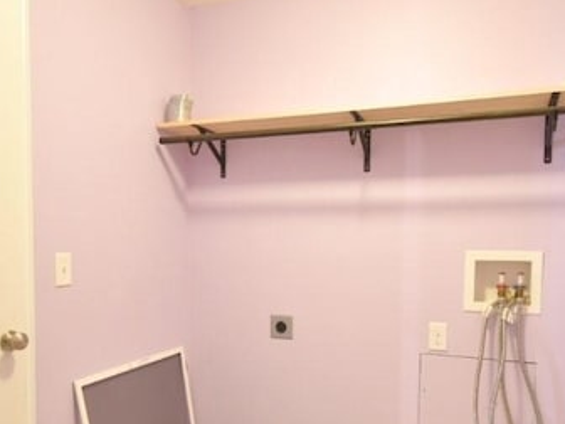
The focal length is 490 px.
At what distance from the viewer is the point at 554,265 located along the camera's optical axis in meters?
1.94

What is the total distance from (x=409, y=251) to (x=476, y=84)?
2.40 ft

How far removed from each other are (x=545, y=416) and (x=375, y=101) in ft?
4.92

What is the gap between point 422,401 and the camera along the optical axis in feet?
6.79

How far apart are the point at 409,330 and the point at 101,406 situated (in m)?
1.34

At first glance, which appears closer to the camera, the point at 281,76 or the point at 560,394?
the point at 560,394

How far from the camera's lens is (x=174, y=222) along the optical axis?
244 centimetres

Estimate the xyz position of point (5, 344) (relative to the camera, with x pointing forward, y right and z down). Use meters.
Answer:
(1.54, -0.89, 0.43)

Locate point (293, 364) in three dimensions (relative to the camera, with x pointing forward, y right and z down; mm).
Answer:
(2303, 54, 742)

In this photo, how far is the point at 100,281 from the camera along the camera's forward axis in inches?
77.5

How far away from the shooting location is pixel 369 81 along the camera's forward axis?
2287 millimetres

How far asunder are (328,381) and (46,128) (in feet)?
5.15

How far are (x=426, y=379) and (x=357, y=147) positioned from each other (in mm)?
1069

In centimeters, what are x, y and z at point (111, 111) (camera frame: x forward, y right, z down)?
(209, -70, -39)

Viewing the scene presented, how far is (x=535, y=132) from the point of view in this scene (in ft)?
6.60

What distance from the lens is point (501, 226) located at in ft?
6.67

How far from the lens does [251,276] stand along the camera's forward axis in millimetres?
2409

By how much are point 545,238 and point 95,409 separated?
6.31 feet

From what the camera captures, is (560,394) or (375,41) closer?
(560,394)

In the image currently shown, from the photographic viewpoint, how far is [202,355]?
2.48 meters

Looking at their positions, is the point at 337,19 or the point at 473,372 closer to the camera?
the point at 473,372
